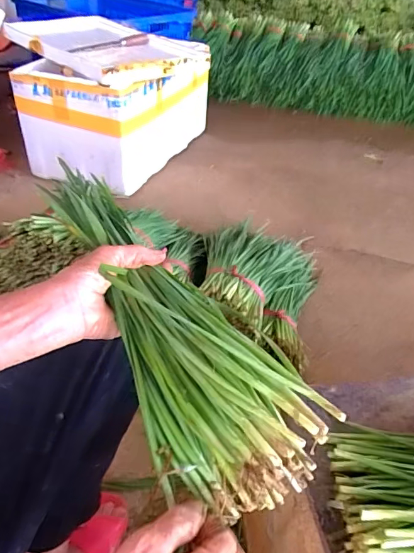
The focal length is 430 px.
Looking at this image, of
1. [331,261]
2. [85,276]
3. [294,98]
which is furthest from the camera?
[294,98]

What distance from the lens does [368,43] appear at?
2.112 meters

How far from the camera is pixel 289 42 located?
216.7 cm

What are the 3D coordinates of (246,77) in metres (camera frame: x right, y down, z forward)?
(0.200, -0.995, 2.171)

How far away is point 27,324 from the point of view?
35.2 centimetres

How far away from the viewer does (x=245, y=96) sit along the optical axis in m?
2.182

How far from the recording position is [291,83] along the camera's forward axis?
82.63 inches

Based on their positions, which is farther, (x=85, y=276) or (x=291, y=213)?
(x=291, y=213)

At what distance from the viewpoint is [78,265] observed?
1.240ft

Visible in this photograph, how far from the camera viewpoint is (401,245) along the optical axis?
1311mm

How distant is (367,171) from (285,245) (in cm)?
74.9

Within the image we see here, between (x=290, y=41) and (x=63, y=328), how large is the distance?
7.333 feet

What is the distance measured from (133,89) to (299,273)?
0.694m

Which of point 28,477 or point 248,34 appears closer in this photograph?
point 28,477

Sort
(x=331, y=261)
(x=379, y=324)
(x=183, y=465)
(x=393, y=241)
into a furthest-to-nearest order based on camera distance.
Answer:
(x=393, y=241)
(x=331, y=261)
(x=379, y=324)
(x=183, y=465)

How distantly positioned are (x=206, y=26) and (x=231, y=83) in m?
0.327

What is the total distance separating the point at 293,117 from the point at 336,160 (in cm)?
55.5

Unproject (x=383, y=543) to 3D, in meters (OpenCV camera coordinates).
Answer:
(0.117, 0.177, 0.288)

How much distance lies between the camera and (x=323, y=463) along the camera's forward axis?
16.10 inches

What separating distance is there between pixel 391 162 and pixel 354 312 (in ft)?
3.045

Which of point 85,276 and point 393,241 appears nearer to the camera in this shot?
point 85,276

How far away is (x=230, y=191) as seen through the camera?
1467mm

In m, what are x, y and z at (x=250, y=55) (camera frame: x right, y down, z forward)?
(0.216, -1.108, 2.176)
